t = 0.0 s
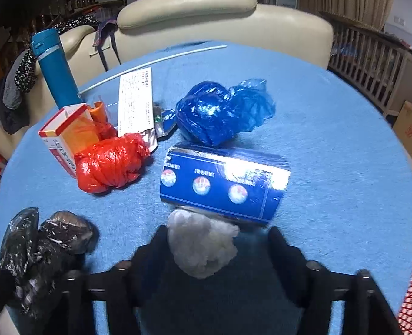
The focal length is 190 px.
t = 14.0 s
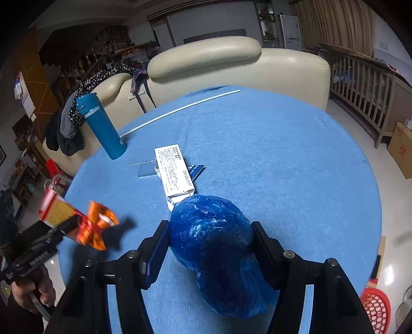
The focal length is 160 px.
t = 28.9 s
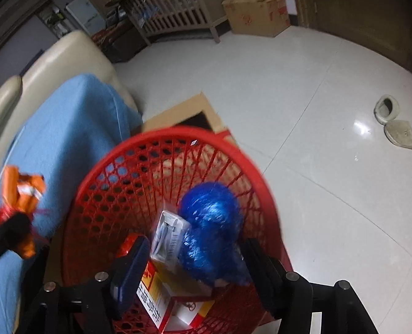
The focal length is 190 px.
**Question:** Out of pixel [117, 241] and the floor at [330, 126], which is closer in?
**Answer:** pixel [117, 241]

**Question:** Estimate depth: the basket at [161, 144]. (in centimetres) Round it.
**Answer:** 21 centimeters

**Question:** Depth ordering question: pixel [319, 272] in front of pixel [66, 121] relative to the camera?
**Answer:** no

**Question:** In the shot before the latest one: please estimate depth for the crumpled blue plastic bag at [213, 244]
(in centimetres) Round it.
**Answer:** 9 centimeters

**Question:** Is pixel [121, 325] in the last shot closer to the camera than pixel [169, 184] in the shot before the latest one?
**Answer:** yes

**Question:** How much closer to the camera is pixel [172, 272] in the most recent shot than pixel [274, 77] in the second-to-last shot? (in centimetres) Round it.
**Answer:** 39 centimeters

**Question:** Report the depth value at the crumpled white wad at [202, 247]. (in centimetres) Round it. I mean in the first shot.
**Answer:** 12 centimeters

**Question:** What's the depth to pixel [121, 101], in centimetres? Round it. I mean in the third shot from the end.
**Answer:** 19 centimeters

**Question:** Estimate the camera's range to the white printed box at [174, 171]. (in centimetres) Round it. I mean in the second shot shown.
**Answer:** 26 centimeters

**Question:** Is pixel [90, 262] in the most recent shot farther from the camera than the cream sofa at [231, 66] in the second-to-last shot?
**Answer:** no

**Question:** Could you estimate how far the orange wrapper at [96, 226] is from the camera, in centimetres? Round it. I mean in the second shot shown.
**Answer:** 17 centimeters

